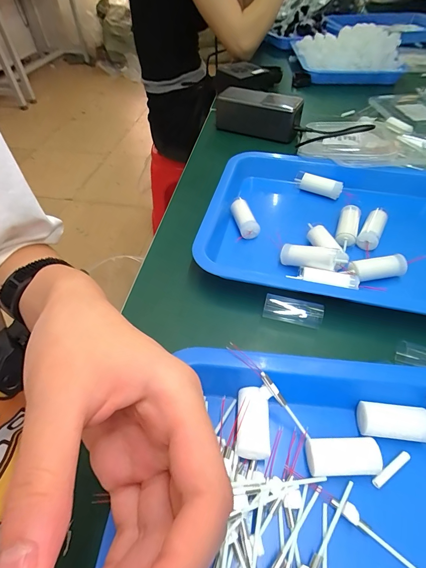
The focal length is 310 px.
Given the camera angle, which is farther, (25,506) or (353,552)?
(353,552)

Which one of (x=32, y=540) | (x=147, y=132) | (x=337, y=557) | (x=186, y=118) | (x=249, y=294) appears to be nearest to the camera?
(x=32, y=540)

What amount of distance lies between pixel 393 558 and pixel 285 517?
5.9 cm

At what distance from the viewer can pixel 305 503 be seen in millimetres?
180

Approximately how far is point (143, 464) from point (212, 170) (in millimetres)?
427

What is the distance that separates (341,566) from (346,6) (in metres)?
1.41

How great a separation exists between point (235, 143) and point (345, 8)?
0.96 m

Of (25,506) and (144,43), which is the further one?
(144,43)

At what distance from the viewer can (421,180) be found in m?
0.37

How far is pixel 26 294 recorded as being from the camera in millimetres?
229

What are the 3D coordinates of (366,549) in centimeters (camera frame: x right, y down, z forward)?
(8.5, 14.6, 16.8)

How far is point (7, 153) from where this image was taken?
23.6cm

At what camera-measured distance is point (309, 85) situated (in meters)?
0.65

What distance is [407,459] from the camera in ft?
0.64

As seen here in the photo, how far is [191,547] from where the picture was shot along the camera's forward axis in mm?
85

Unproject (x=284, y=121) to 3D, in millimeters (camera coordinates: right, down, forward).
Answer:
(109, -247, 466)

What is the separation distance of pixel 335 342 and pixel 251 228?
140mm

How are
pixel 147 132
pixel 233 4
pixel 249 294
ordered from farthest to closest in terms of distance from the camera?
1. pixel 147 132
2. pixel 233 4
3. pixel 249 294

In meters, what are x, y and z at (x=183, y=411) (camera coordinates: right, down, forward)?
(-0.011, 0.046, 0.109)

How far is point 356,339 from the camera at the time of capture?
258mm

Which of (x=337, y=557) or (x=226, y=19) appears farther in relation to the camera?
(x=226, y=19)

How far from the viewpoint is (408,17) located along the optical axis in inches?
40.02

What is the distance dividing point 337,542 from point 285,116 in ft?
1.62
